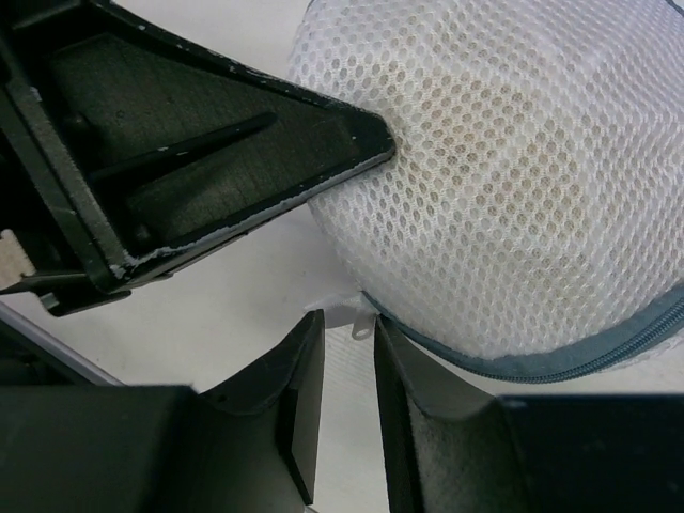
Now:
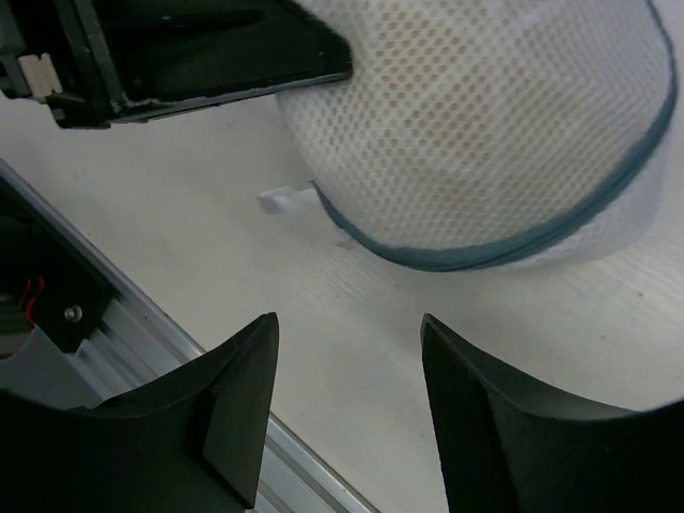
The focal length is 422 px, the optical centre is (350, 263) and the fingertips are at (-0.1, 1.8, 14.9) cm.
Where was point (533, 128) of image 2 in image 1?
[632, 180]
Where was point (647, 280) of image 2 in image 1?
out of view
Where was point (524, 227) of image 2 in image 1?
[645, 301]
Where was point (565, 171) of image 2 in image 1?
[680, 224]
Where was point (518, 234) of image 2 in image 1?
[641, 311]
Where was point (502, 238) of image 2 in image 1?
[623, 320]
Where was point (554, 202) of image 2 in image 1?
[676, 264]
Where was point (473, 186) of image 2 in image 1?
[578, 262]
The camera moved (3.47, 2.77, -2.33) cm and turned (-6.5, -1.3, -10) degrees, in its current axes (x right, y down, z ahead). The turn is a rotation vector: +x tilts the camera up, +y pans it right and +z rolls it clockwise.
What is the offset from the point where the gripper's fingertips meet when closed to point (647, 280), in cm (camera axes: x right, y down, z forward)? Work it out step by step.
Same point in image 1: out of view, so can't triangulate
Depth by eye ~ 22.4 cm
Right of the camera ~ 16.0 cm
Down from the camera ~ 0.9 cm
Offset = (right, down, depth) - fingertips = (16.0, 0.9, 22.4) - (-0.1, 1.8, 14.9) = (16.1, -0.9, 7.5) cm
Between the fingers? no
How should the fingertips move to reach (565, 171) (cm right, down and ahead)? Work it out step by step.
Same point in image 1: (680, 224)
Lens distortion: small
Corrected for the turn = (680, 224) rotated by (6.5, 1.3, 10) degrees = (705, 235)
Parallax in x = 705 - 565 = 140 px
Pixels from centre = 705 - 350 = 355 px
Depth = (focal length * move right - pixels from centre * move ahead) / parallax = (422 * 3.47 - 355 * (-2.33)) / 140 = (1464.34 - (-827.15)) / 140 = 2291.49 / 140 = 16.4 cm
Right of the camera = (x - centre x) * depth / focal length = (565 - 350) * 16.4 / 422 = 8.4 cm
Down from the camera = (y - centre y) * depth / focal length = (171 - 263) * 16.4 / 422 = -3.6 cm
Offset = (right, down, depth) - fingertips = (8.4, -3.6, 16.4) - (-0.1, 1.8, 14.9) = (8.5, -5.4, 1.5) cm
Between the fingers? no
